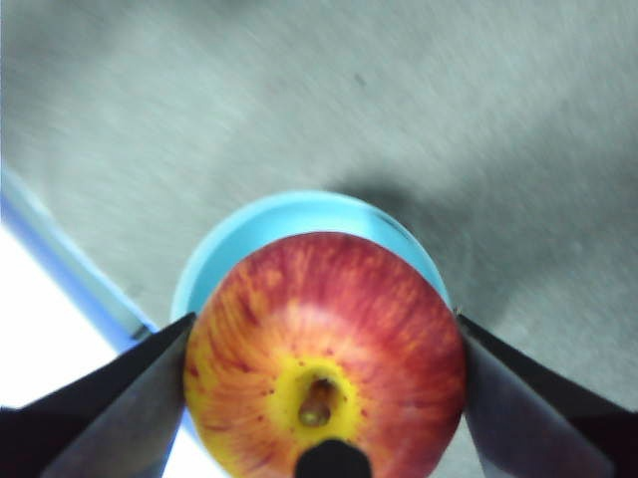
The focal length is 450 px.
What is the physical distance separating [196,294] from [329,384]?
0.412 ft

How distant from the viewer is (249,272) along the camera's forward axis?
0.346 ft

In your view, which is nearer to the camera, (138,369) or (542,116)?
(138,369)

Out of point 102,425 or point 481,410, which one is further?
point 481,410

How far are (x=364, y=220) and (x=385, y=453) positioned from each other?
14.0cm

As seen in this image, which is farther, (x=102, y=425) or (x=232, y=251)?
(x=232, y=251)

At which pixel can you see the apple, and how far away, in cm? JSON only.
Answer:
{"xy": [325, 354], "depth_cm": 9.6}

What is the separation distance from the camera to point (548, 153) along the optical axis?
0.23 m

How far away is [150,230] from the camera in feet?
0.87

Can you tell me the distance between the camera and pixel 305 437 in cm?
9.7

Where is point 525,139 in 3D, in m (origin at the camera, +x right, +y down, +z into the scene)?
(0.103, -0.051, 0.233)

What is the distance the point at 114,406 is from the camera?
82 millimetres

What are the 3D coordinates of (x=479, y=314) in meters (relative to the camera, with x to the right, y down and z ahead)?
(0.081, 0.041, 0.238)

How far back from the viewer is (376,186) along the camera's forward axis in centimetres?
24.5

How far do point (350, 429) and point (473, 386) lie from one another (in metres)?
0.04

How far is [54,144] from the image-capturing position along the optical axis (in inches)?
10.80

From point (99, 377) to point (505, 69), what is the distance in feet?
0.76

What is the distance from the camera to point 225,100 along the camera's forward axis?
0.843ft

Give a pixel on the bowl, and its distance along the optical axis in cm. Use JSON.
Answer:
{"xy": [298, 213], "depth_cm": 21.3}
